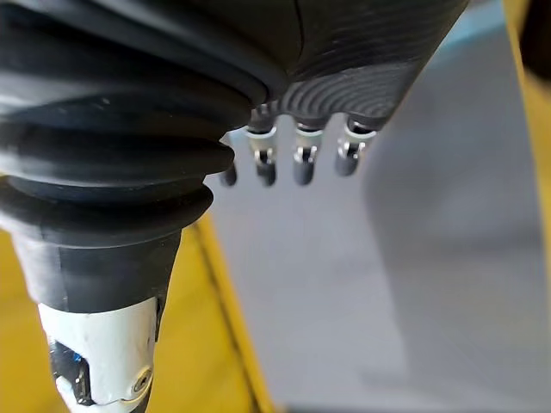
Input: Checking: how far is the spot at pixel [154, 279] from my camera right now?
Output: 6.6 cm
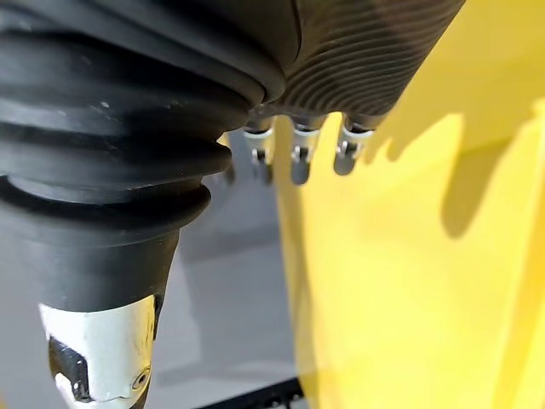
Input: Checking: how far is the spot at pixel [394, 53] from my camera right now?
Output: 6.9 cm
